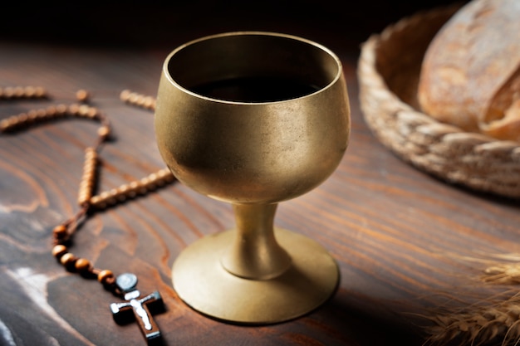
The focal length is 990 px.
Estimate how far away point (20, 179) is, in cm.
56.2
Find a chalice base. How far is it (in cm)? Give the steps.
Location: (255, 293)
Edge pixels: (174, 281), (338, 281)
Apparent size = 338 - 174 = 164 px
Physical size ≈ 7.8 cm
Depth = focal length × physical size / apparent size = 990 × 7.8 / 164 = 47.1 cm
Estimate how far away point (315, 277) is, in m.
0.480
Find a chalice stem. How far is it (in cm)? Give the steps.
Location: (256, 244)
Edge pixels: (252, 204), (258, 279)
Apparent size = √((258 - 252)² + (279 - 204)²) = 75 px
Physical size ≈ 3.6 cm
Depth = focal length × physical size / apparent size = 990 × 3.6 / 75 = 47.5 cm
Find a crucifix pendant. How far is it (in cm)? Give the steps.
Location: (137, 307)
Edge pixels: (118, 276), (158, 339)
Apparent size = √((158 - 118)² + (339 - 276)²) = 75 px
Physical size ≈ 3.4 cm
Depth = focal length × physical size / apparent size = 990 × 3.4 / 75 = 44.9 cm
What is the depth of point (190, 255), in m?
0.495
